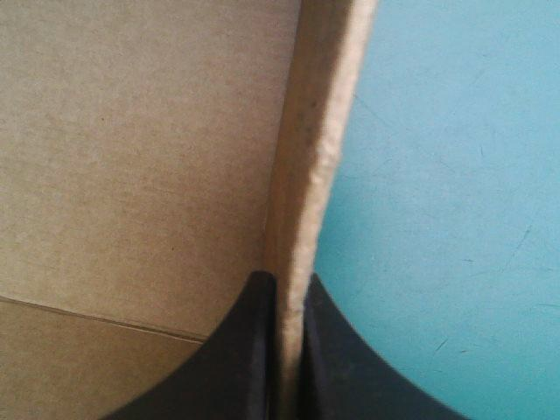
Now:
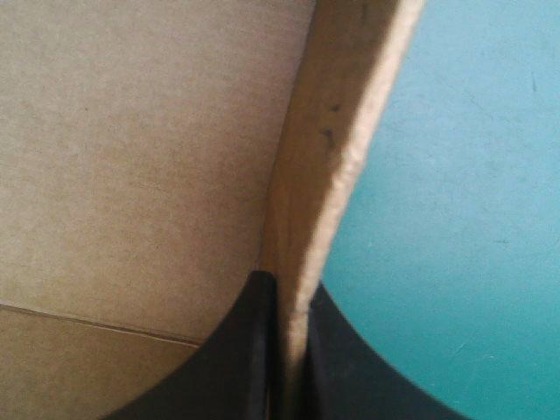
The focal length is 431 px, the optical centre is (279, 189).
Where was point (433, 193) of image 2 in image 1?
[415, 223]
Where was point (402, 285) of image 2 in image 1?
[396, 292]
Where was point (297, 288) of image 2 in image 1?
moved
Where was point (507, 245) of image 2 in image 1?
[471, 263]
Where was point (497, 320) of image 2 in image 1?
[469, 323]
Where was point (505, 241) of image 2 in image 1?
[469, 260]
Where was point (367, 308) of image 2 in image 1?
[370, 309]
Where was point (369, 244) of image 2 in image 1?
[371, 259]
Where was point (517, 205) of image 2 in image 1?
[476, 233]
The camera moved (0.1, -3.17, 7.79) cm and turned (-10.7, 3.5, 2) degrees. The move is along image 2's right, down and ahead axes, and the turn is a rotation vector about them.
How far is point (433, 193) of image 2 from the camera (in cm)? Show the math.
In image 1: (415, 223)
Lens distortion: small
Corrected for the turn = (415, 223) rotated by (10.7, -3.5, -2) degrees = (387, 138)
Disparity in y = 138 − 193 = -55 px
Pixels from centre = 138 − 189 = -51 px
Depth = (focal length × move down − pixels from centre × move ahead) / disparity = (431 × (-3.17) − (-51) × 7.79) / (-55) = (-1366.27 − (-397.29)) / (-55) = -968.98 / (-55) = 17.6 cm
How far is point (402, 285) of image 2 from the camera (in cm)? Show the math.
In image 1: (396, 292)
Lens distortion: small
Corrected for the turn = (396, 292) rotated by (10.7, -3.5, -2) degrees = (368, 205)
Disparity in y = 205 − 285 = -80 px
Pixels from centre = 205 − 189 = 16 px
Depth = (focal length × move down − pixels from centre × move ahead) / disparity = (431 × (-3.17) − 16 × 7.79) / (-80) = (-1366.27 − 124.64) / (-80) = -1490.91 / (-80) = 18.6 cm
